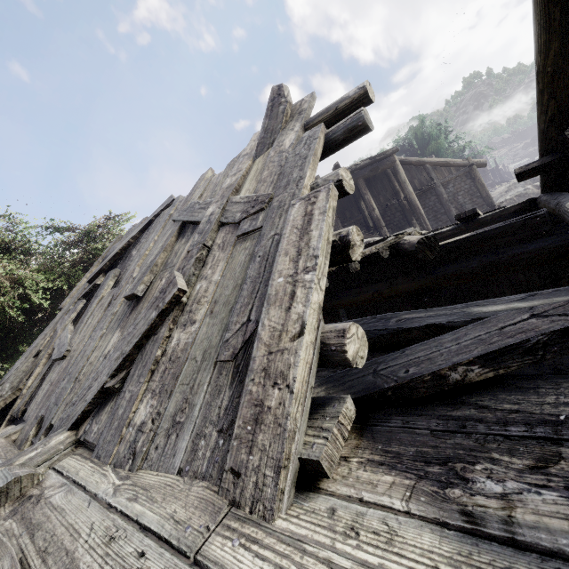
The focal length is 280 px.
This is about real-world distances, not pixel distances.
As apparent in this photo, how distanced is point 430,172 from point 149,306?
796 inches

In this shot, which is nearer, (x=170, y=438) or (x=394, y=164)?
(x=170, y=438)

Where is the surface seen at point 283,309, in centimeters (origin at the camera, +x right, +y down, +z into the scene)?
(-1, 15, 168)

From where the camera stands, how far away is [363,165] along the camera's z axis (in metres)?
16.3

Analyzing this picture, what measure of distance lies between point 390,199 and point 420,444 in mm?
19610

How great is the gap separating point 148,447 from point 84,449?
3.62ft

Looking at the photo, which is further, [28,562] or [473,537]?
[28,562]

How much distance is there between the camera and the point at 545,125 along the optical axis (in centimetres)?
452

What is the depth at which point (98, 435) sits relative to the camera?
243 cm

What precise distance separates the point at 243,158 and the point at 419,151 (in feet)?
136

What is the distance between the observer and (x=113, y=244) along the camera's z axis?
7.77 metres

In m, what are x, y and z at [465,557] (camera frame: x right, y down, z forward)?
(0.50, 0.75, 0.78)

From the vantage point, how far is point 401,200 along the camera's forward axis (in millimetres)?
18500

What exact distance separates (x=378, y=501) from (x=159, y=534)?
3.20ft

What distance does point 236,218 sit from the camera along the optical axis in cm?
299

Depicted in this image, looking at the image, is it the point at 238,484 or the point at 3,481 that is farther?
the point at 3,481

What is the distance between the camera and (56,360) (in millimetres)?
4484

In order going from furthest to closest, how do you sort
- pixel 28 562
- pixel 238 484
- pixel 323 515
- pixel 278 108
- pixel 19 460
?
pixel 278 108, pixel 19 460, pixel 28 562, pixel 238 484, pixel 323 515

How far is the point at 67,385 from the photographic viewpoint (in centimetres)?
362

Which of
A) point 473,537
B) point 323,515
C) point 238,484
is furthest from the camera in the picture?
point 238,484

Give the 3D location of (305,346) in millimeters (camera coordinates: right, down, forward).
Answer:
(107, 315, 1452)

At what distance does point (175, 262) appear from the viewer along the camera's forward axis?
3635 mm

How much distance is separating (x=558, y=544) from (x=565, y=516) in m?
0.09
